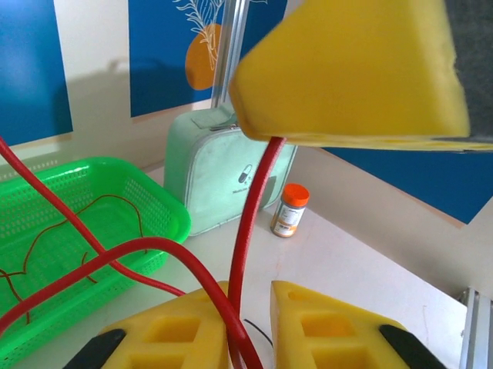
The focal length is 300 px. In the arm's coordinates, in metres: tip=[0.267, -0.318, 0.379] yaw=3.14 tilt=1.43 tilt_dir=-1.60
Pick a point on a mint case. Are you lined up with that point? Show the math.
Mint case: at (223, 169)
Spot straight below the gripper: (252, 296)
Error right in the picture ≈ -0.006 m
Error up in the picture ≈ 0.388 m
Picture right, in the arm's axes = (cos(yaw), sin(yaw)) = (cos(3.14), sin(3.14)) = (-1.000, 0.002)
Picture up, in the arm's axes = (-sin(yaw), cos(yaw)) = (-0.002, -1.000)
Move = error right × picture right + error up × picture up = -0.006 × (-1.000, 0.002) + 0.388 × (-0.002, -1.000) = (0.005, -0.388) m
New position = tip + move = (0.267, -0.318) + (0.005, -0.388) = (0.272, -0.706) m
Length of the move = √(0.005² + (-0.388)²) = 0.388 m
Lined up (within 0.02 m)? 0.388 ≥ 0.02, so no
